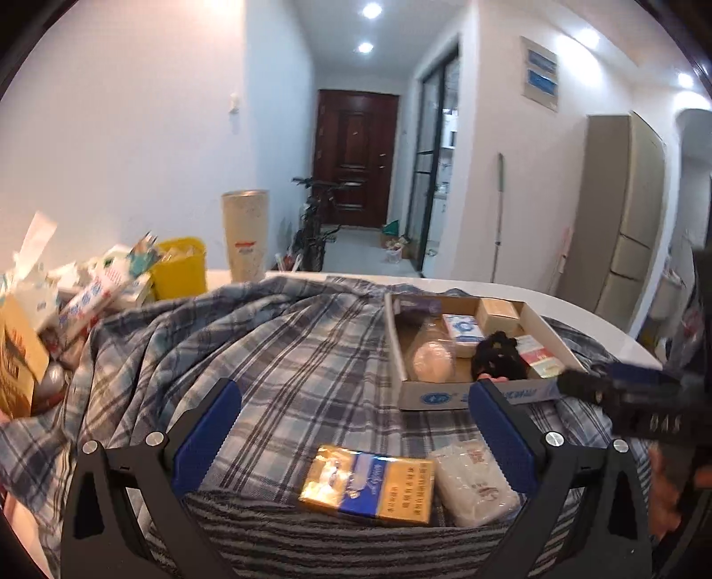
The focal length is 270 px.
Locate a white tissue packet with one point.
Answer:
[474, 480]

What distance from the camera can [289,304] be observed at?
0.374m

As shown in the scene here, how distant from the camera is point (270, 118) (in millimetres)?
1495

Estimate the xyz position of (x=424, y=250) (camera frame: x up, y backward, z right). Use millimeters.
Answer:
(498, -2660, 694)

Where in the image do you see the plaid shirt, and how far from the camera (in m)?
(276,356), 0.305 m

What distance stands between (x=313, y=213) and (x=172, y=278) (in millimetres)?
2156

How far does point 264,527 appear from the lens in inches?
4.33

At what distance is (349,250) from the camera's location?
312.9cm

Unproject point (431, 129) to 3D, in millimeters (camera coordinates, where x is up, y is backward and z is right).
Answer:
(1668, -2226, 746)

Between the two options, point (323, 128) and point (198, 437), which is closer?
point (198, 437)

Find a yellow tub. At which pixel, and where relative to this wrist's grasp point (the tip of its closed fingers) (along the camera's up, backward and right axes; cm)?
(180, 267), offset (8.4, -21.1, -25.8)

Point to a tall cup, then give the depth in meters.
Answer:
(244, 234), 0.407 meters

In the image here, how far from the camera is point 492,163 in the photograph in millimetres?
1296

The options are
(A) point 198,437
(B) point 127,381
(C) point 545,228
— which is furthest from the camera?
(C) point 545,228

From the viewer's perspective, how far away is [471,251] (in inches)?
60.27

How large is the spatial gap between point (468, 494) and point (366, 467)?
0.077 metres

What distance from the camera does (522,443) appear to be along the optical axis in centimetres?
6.4

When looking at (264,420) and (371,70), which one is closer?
(264,420)

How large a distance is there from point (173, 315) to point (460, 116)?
1.836m

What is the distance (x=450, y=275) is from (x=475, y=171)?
0.651 m

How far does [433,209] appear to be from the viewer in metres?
2.479
